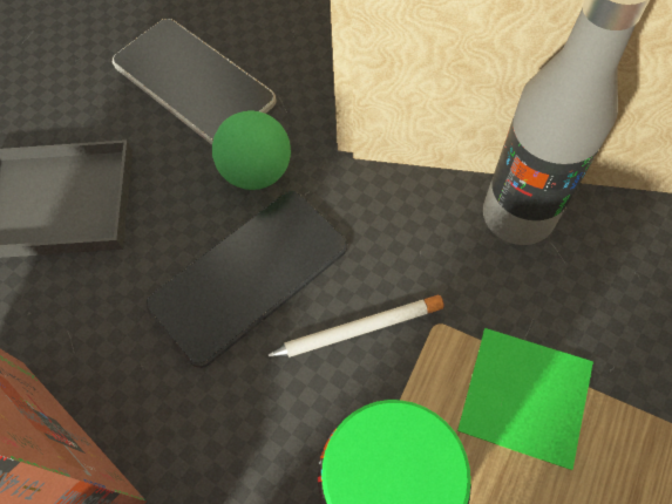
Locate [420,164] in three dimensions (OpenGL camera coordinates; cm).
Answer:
(7.3, 7.5, -55.2)

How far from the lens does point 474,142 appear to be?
51.3 cm

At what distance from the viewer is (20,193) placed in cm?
55.0

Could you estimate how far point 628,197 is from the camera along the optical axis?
53.3 cm

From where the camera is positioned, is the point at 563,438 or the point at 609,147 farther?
the point at 609,147

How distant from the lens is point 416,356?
0.478 metres

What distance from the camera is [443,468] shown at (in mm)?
295

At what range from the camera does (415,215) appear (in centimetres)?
53.2

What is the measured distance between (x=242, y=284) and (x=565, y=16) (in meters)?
0.293

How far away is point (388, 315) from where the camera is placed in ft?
1.578

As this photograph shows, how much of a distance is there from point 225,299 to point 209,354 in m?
0.045

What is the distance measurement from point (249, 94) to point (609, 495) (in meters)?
0.433

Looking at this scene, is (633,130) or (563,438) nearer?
(563,438)

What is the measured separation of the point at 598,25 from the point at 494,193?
0.175 meters

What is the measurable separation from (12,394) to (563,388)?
0.362 metres

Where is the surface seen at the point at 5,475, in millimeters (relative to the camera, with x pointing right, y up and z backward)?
(-141, -95, -271)

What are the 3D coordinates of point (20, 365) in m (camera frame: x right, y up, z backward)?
(-0.231, -0.083, -0.466)

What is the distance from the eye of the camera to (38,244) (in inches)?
20.14

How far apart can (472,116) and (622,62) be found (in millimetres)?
110

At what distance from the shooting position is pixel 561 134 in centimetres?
39.1
